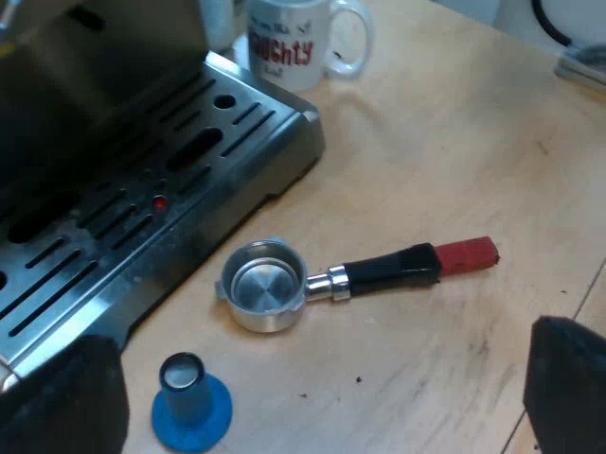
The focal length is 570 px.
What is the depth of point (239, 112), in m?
0.467
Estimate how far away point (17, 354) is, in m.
0.331
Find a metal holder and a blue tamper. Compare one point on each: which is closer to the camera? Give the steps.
Metal holder: at (262, 288), depth ≈ 41.3 cm
Blue tamper: at (189, 402), depth ≈ 32.3 cm
Depths: 32.3 < 41.3
Closer: blue tamper
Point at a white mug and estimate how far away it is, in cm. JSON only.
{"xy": [299, 38], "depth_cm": 52.5}
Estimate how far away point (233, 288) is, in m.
0.404
